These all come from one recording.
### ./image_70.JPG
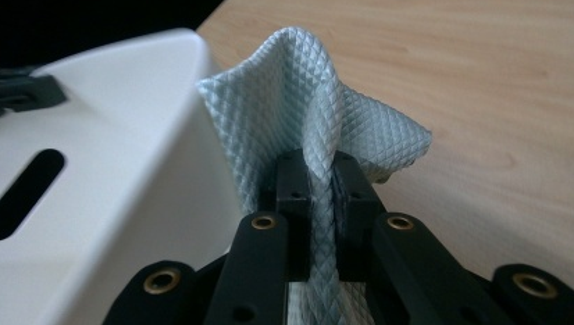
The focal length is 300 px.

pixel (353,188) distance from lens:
80 mm
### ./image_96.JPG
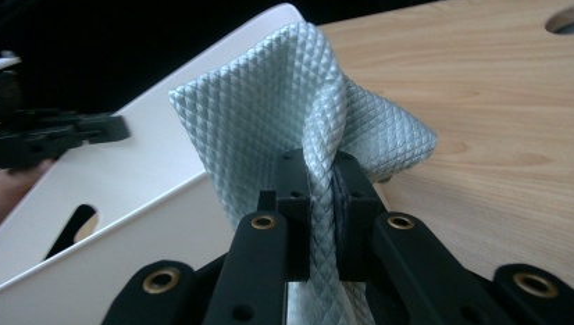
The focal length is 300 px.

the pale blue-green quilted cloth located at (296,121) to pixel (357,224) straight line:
48 mm
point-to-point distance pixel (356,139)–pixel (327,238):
48 mm
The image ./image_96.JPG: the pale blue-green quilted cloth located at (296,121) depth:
110 mm
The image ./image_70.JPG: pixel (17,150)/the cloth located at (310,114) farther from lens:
pixel (17,150)
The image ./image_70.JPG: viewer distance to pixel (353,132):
123 mm
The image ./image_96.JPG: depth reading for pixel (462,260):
184 mm
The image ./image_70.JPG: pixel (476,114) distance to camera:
193 mm
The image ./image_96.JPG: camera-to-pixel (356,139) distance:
117 mm
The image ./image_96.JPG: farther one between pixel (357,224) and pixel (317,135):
pixel (317,135)
